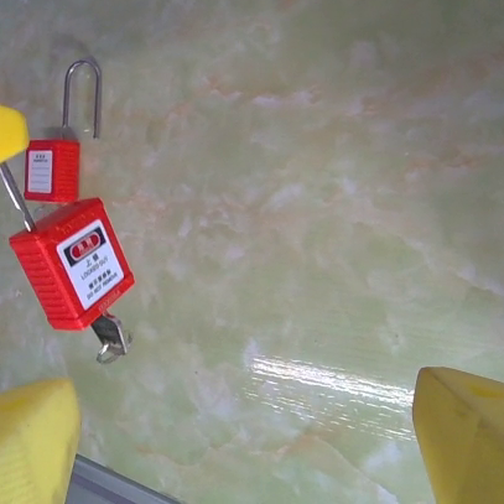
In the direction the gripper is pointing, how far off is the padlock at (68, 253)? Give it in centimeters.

That'd be 10.2cm.

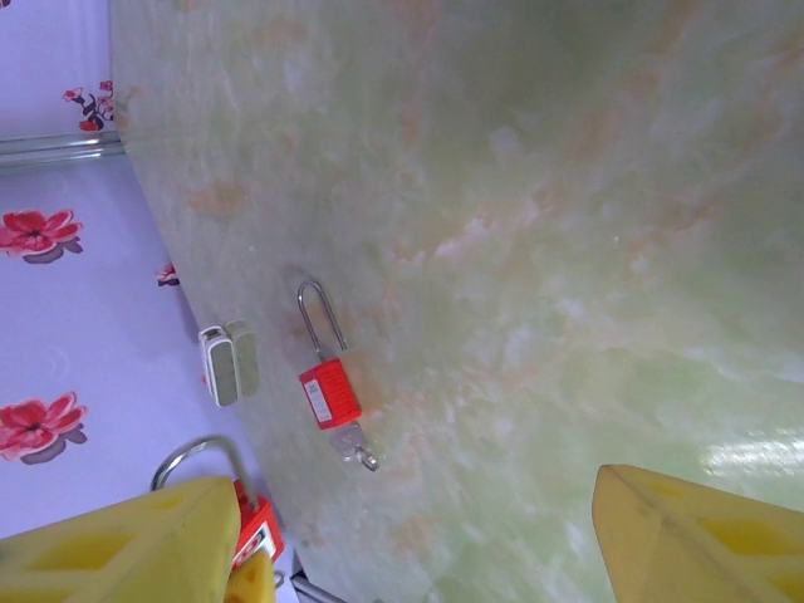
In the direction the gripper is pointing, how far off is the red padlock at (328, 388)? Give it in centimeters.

That'd be 21.7cm.

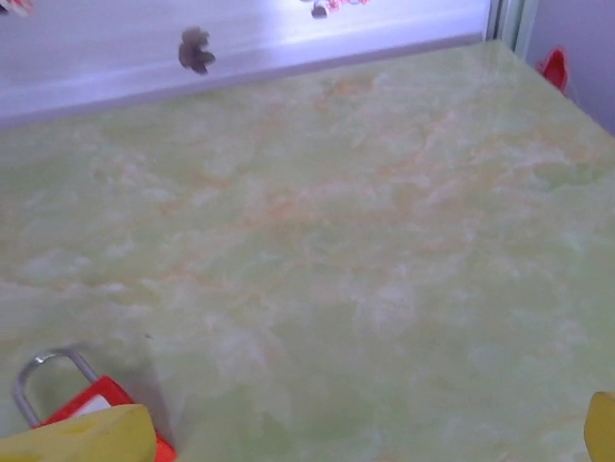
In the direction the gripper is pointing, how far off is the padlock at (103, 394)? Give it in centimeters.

That'd be 7.0cm.

